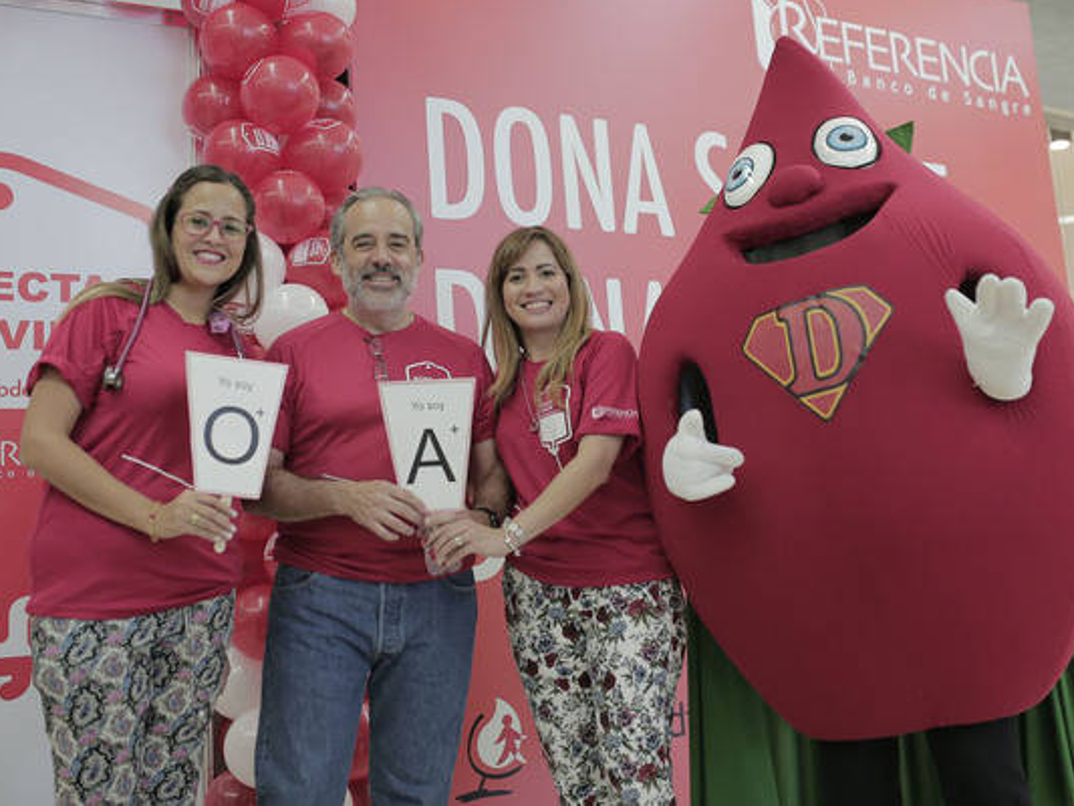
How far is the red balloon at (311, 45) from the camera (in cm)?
228.3
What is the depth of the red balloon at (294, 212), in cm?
215.4
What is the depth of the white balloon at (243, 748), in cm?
191.4
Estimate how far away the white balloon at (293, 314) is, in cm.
205.9
